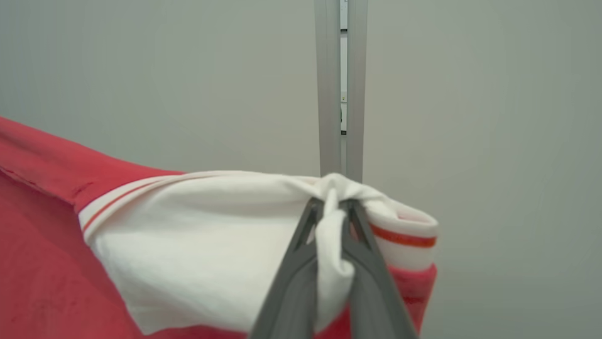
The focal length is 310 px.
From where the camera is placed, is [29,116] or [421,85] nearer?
[421,85]

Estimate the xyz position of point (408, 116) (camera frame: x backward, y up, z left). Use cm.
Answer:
(-49.9, 8.6, -17.5)

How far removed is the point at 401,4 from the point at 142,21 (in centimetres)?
48.3

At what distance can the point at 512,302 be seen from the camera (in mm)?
534

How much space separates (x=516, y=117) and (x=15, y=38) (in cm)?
107.2

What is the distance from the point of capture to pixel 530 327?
536 mm

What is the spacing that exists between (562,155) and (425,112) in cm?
20.9

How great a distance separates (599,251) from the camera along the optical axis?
44.9 cm

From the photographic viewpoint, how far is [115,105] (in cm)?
71.4

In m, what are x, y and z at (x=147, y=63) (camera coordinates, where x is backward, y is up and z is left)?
(-0.643, 0.211, 0.305)

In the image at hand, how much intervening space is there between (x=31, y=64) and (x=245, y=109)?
22.76 inches

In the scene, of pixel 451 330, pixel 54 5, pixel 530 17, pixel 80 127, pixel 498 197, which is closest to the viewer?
pixel 530 17

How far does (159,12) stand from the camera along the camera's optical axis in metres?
0.595

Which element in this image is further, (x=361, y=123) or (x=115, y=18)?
(x=115, y=18)

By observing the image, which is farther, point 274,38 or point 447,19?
point 274,38

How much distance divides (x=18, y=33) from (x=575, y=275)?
4.119ft

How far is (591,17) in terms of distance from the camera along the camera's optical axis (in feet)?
1.185

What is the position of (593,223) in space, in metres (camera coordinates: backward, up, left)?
(-0.440, -0.084, -0.454)

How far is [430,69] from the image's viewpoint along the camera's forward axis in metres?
0.461

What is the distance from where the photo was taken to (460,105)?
46.3 cm

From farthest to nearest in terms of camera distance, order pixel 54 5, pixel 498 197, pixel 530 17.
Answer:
1. pixel 54 5
2. pixel 498 197
3. pixel 530 17

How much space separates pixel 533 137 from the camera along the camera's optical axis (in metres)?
0.437

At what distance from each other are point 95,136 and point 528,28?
0.887 meters
